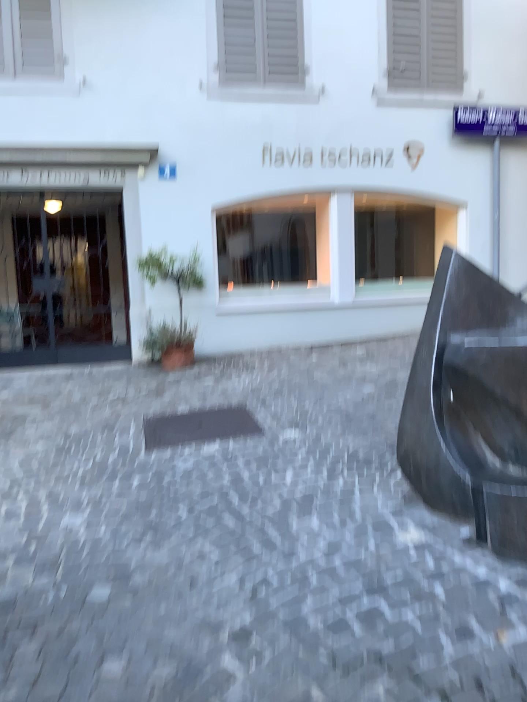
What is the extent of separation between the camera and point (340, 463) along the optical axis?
3336mm

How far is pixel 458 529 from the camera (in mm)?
2432

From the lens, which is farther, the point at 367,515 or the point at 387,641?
the point at 367,515

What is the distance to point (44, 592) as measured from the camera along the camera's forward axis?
233cm

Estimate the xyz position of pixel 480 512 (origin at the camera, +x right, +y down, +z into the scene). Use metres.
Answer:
(0.85, 0.66, 2.28)

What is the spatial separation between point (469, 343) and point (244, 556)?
50.5 inches

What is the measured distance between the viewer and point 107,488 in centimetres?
331

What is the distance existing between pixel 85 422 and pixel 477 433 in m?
2.87

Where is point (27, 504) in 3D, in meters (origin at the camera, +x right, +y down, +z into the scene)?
(-1.28, 0.88, 3.20)

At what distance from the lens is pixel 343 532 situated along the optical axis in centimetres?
257

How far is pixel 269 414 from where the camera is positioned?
4.34 m

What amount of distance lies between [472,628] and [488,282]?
4.91 feet

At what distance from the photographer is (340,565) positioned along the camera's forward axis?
231 cm

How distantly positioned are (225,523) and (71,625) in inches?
34.1

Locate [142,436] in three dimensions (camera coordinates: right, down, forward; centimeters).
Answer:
(-80, 62, 391)

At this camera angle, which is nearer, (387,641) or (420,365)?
(387,641)

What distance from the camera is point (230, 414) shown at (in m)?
4.23

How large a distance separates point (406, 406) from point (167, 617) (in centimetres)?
135

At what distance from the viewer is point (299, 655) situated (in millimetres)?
1888

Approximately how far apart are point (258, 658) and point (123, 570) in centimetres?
75
